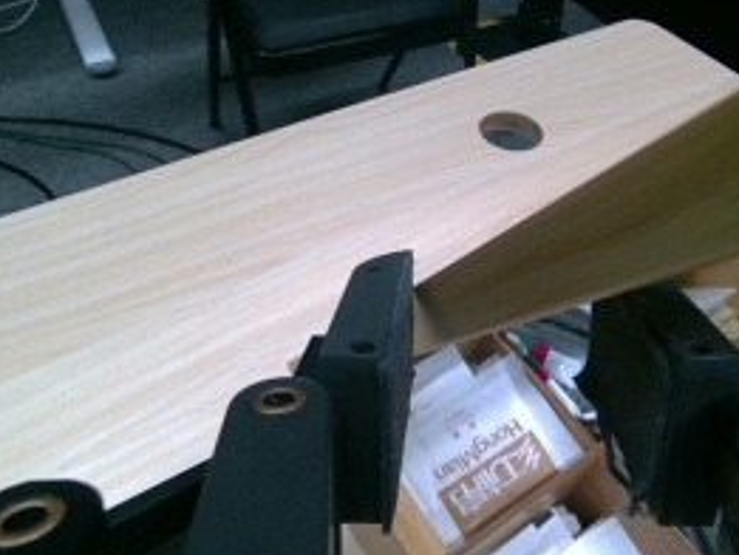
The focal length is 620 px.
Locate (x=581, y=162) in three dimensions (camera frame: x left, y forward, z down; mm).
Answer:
(-159, 441, -86)

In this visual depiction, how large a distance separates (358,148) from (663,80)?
0.952 ft

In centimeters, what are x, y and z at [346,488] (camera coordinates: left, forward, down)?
(0.3, 8.0, 2.7)

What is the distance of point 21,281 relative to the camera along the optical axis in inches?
14.43

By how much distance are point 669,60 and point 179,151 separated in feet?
3.676

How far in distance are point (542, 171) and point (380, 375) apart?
15.39 inches

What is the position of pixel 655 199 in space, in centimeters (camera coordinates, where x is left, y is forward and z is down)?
(-2.8, 5.8, -0.8)

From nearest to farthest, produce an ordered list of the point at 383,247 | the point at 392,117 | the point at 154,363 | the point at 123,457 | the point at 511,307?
the point at 511,307 < the point at 123,457 < the point at 154,363 < the point at 383,247 < the point at 392,117

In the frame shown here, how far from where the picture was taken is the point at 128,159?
1.402m

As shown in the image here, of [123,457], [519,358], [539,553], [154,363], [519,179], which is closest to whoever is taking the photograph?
[539,553]

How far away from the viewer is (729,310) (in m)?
0.293

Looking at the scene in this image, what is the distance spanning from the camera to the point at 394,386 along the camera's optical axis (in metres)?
0.079

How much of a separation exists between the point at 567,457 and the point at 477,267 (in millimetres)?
162

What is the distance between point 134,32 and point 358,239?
5.253 feet

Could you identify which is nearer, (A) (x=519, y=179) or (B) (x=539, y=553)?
(B) (x=539, y=553)

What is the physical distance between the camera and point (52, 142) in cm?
143.1

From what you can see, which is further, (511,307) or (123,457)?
(123,457)

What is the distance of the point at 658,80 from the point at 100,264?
1.522 ft

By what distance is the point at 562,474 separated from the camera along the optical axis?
0.710 feet

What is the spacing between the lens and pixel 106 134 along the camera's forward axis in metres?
1.453

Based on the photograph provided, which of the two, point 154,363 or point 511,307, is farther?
point 154,363

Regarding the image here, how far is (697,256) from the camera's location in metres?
0.056

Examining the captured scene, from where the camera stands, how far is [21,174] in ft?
4.482
